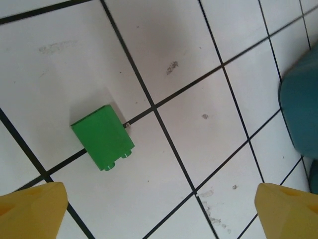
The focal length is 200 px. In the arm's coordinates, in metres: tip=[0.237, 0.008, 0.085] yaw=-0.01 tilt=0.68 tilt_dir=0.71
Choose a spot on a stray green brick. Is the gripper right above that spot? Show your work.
Stray green brick: pixel (103, 137)
Spot straight below the gripper: (116, 163)
Error right in the picture ~ -0.009 m
Error up in the picture ~ 0.020 m
Picture right, in the arm's axes = (cos(yaw), sin(yaw)) = (cos(-0.01), sin(-0.01)) = (1.000, -0.010)
Picture up, in the arm's axes = (-sin(yaw), cos(yaw)) = (0.010, 1.000)
Move = error right * picture right + error up * picture up = -0.009 * (1.000, -0.010) + 0.020 * (0.010, 1.000) = (-0.009, 0.020) m
New position = tip + move = (0.237, 0.008) + (-0.009, 0.020) = (0.228, 0.028) m
Distance to move = sqrt((-0.009)**2 + 0.020**2) = 0.022 m
Lined up (within 0.02 m)? 0.022 >= 0.02, so no
